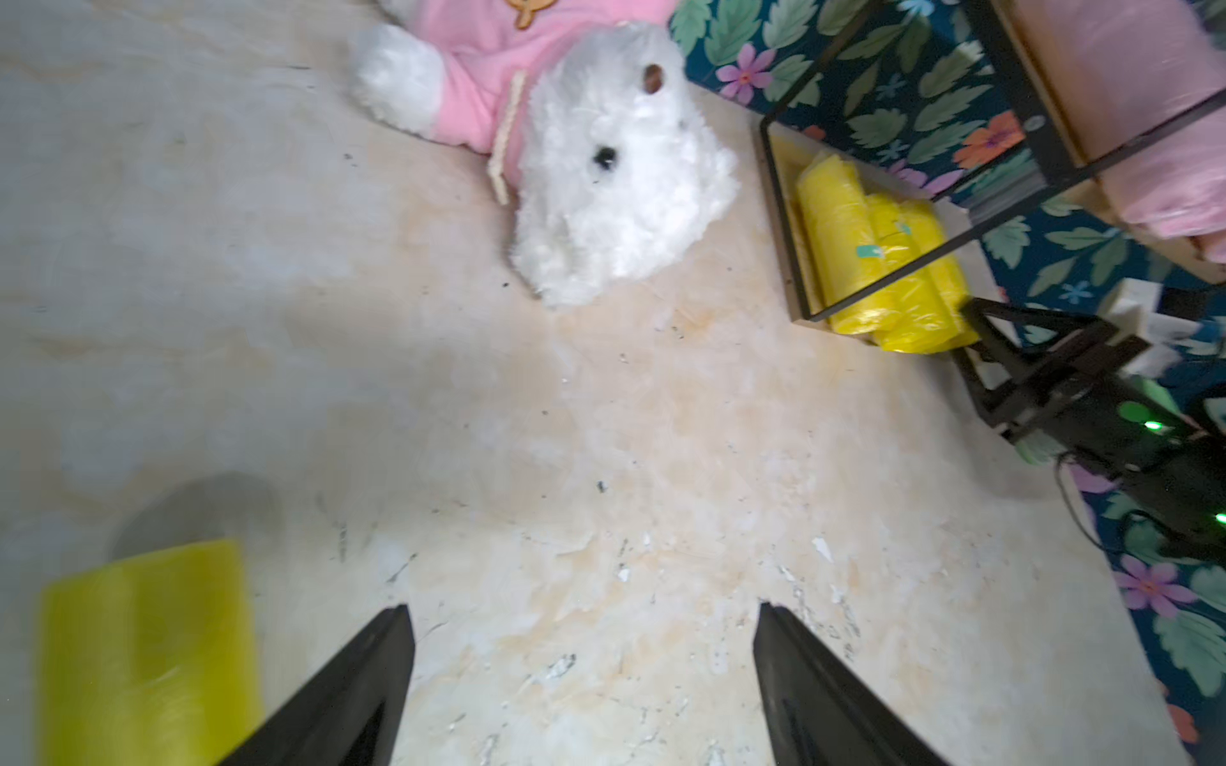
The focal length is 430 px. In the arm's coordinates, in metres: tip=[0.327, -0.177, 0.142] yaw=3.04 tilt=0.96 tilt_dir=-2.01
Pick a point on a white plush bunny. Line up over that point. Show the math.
White plush bunny: at (559, 89)
Going straight down, the gripper lands at: (475, 609)
Offset right in the image: about 0.000 m
Offset up in the image: about 0.220 m
Image right, in the arm's axes = (cos(yaw), sin(yaw)) = (cos(3.04), sin(3.04)) = (-0.995, 0.101)
Image up, in the arm's axes = (-sin(yaw), cos(yaw)) = (-0.101, -0.995)
Move = offset right * image right + offset up * image up = 0.000 * (-0.995, 0.101) + 0.220 * (-0.101, -0.995) = (-0.022, -0.219) m
Target = tip + move = (0.327, -0.177) + (-0.022, -0.219) = (0.305, -0.396) m
Distance to move = sqrt((-0.022)^2 + (-0.219)^2) = 0.220 m
Lined up before the move (within 0.02 m)? 0.220 >= 0.02, so no
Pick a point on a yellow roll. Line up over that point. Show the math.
Yellow roll: at (849, 256)
Going straight down, the gripper lands at: (475, 609)
Offset right in the image: about 0.268 m
Offset up in the image: about 0.241 m
Image right, in the arm's axes = (cos(yaw), sin(yaw)) = (cos(3.04), sin(3.04)) = (-0.995, 0.101)
Image up, in the arm's axes = (-sin(yaw), cos(yaw)) = (-0.101, -0.995)
Move = offset right * image right + offset up * image up = 0.268 * (-0.995, 0.101) + 0.241 * (-0.101, -0.995) = (-0.291, -0.213) m
Target = tip + move = (0.327, -0.177) + (-0.291, -0.213) = (0.036, -0.390) m
Distance to move = sqrt((-0.291)^2 + (-0.213)^2) = 0.361 m
Lined up before the move (within 0.02 m)? 0.361 >= 0.02, so no
